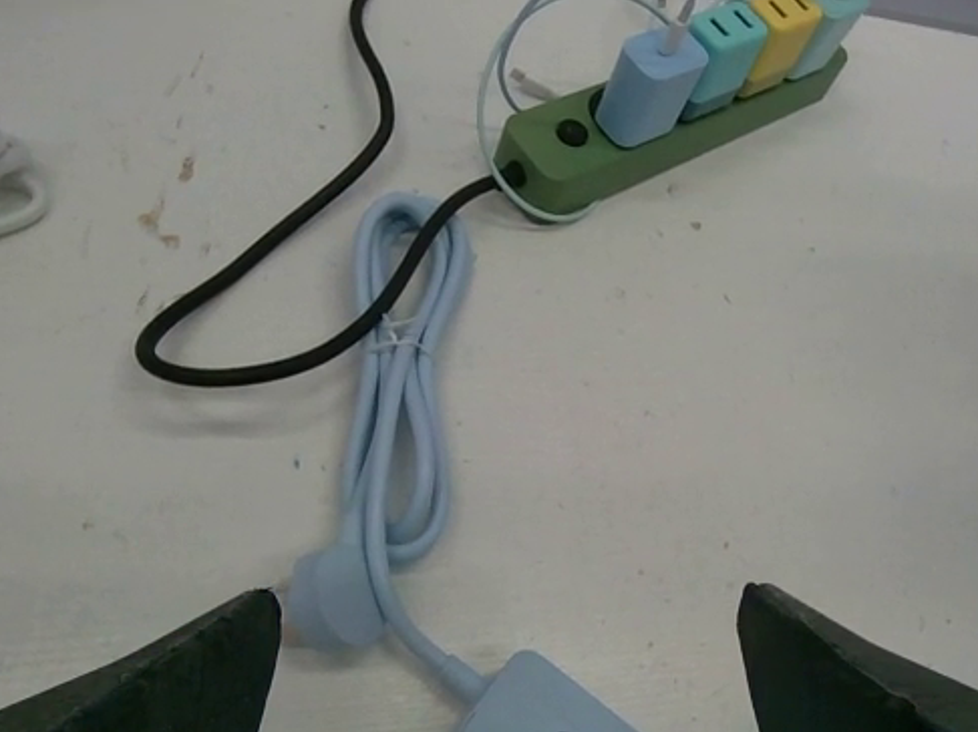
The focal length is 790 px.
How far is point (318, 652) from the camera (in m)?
0.286
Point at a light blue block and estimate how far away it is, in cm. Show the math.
Pixel: (650, 85)
Endpoints: (618, 145), (665, 54)
Span in pixels = sqrt((665 - 618)**2 + (145 - 54)**2) = 102 px
True span ~ 4.6 cm
Depth = focal length * true span / span in pixels = 790 * 4.6 / 102 = 35.6 cm
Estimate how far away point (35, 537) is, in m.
0.278
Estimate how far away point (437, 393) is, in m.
0.343
